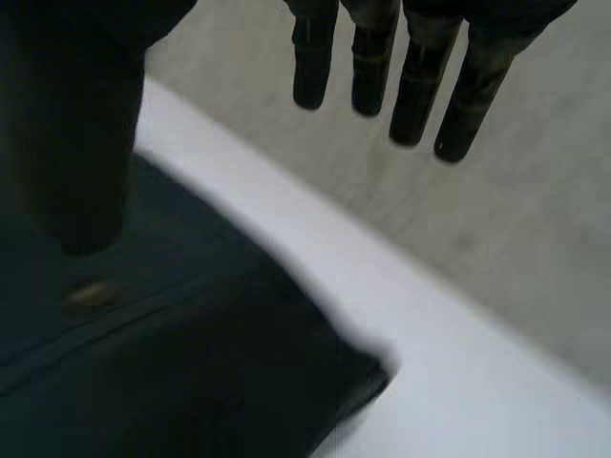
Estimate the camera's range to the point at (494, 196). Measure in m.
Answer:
~0.526 metres
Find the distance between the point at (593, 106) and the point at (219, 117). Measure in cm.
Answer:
~60.9 centimetres
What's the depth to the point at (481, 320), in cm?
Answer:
~52.3 centimetres
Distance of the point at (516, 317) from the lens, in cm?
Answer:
~52.9 centimetres
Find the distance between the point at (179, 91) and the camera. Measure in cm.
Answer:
~80.6 centimetres
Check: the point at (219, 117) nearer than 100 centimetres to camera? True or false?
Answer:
True
